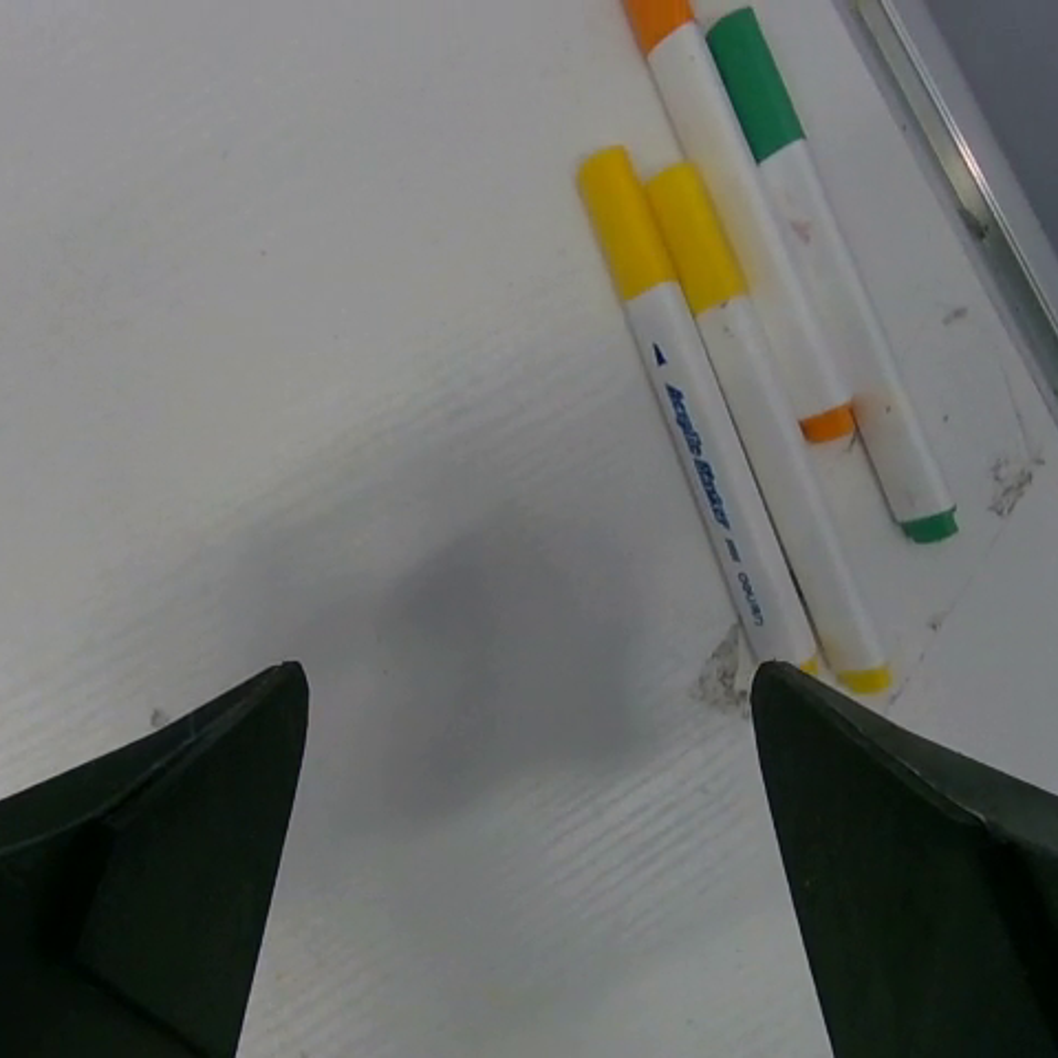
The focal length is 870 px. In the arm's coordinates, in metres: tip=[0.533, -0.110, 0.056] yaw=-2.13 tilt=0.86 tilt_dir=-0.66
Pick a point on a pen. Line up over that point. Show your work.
Pen: pixel (638, 258)
Spot straight below the gripper: (508, 621)
Error right in the image ≈ 0.027 m
Error up in the image ≈ 0.077 m
Image right, in the arm's axes = (cos(yaw), sin(yaw)) = (cos(-2.13), sin(-2.13)) = (-0.531, -0.848)
Image up, in the arm's axes = (-sin(yaw), cos(yaw)) = (0.848, -0.531)
Move = error right · image right + error up · image up = 0.027 · (-0.531, -0.848) + 0.077 · (0.848, -0.531) = (0.051, -0.064) m
New position = tip + move = (0.533, -0.110) + (0.051, -0.064) = (0.584, -0.174) m
Length of the move = √(0.051² + (-0.064)²) = 0.082 m
Lined up before moving (within 0.02 m)? 0.082 ≥ 0.02, so no
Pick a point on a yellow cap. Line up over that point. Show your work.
Yellow cap: pixel (710, 276)
Spot straight below the gripper: (508, 621)
Error right in the image ≈ 0.042 m
Error up in the image ≈ 0.074 m
Image right, in the arm's axes = (cos(yaw), sin(yaw)) = (cos(-2.13), sin(-2.13)) = (-0.531, -0.848)
Image up, in the arm's axes = (-sin(yaw), cos(yaw)) = (0.848, -0.531)
Move = error right · image right + error up · image up = 0.042 · (-0.531, -0.848) + 0.074 · (0.848, -0.531) = (0.040, -0.075) m
New position = tip + move = (0.533, -0.110) + (0.040, -0.075) = (0.573, -0.185) m
Length of the move = √(0.040² + (-0.075)²) = 0.085 m
Lined up before moving (within 0.02 m)? 0.085 ≥ 0.02, so no
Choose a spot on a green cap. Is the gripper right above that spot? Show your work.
Green cap: pixel (741, 49)
Spot straight below the gripper: (508, 621)
Error right in the image ≈ 0.049 m
Error up in the image ≈ 0.122 m
Image right, in the arm's axes = (cos(yaw), sin(yaw)) = (cos(-2.13), sin(-2.13)) = (-0.531, -0.848)
Image up, in the arm's axes = (-sin(yaw), cos(yaw)) = (0.848, -0.531)
Move = error right · image right + error up · image up = 0.049 · (-0.531, -0.848) + 0.122 · (0.848, -0.531) = (0.077, -0.106) m
New position = tip + move = (0.533, -0.110) + (0.077, -0.106) = (0.610, -0.216) m
Length of the move = √(0.077² + (-0.106)²) = 0.131 m
Lined up (within 0.02 m)? 0.131 ≥ 0.02, so no
